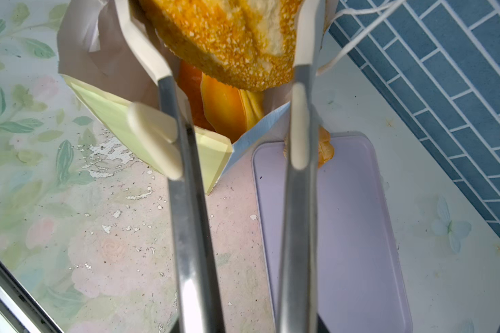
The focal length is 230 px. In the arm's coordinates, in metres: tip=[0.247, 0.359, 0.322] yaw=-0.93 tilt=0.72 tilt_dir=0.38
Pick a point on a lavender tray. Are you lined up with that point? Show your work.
Lavender tray: at (336, 235)
Where the gripper would land if lowered vertically: (242, 298)
Offset right in the picture ≈ 0.254 m
Offset up in the picture ≈ 0.005 m
Picture right, in the arm's axes = (cos(yaw), sin(yaw)) = (cos(-0.93), sin(-0.93)) = (0.598, -0.802)
Picture up, in the arm's axes = (-sin(yaw), cos(yaw)) = (0.802, 0.598)
Move = offset right × picture right + offset up × picture up = 0.254 × (0.598, -0.802) + 0.005 × (0.802, 0.598) = (0.156, -0.201) m
New position = tip + move = (0.247, 0.359) + (0.156, -0.201) = (0.403, 0.158) m
Length of the move = √(0.156² + (-0.201)²) = 0.254 m
Lined up (within 0.02 m)? 0.254 ≥ 0.02, so no
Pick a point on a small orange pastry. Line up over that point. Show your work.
Small orange pastry: at (324, 151)
Where the gripper would land if lowered vertically: (242, 298)
Offset right in the picture ≈ 0.210 m
Offset up in the picture ≈ 0.146 m
Picture right, in the arm's axes = (cos(yaw), sin(yaw)) = (cos(-0.93), sin(-0.93)) = (0.598, -0.802)
Picture up, in the arm's axes = (-sin(yaw), cos(yaw)) = (0.802, 0.598)
Move = offset right × picture right + offset up × picture up = 0.210 × (0.598, -0.802) + 0.146 × (0.802, 0.598) = (0.243, -0.081) m
New position = tip + move = (0.247, 0.359) + (0.243, -0.081) = (0.490, 0.278) m
Length of the move = √(0.243² + (-0.081)²) = 0.256 m
Lined up before moving (within 0.02 m)? 0.256 ≥ 0.02, so no
